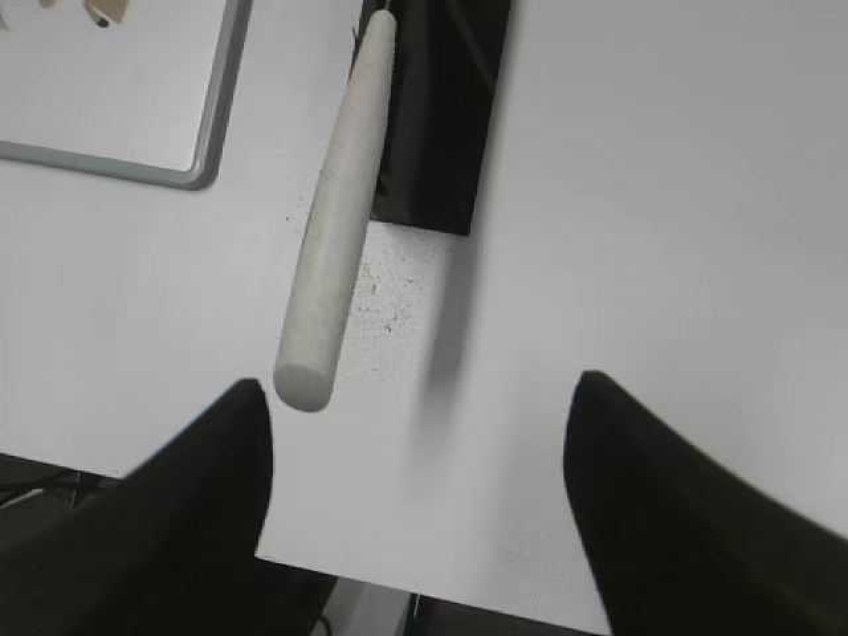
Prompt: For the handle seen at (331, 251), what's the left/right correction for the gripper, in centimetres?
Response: Left by 2.5 centimetres

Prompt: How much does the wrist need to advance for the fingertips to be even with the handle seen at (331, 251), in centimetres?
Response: Approximately 8.8 centimetres

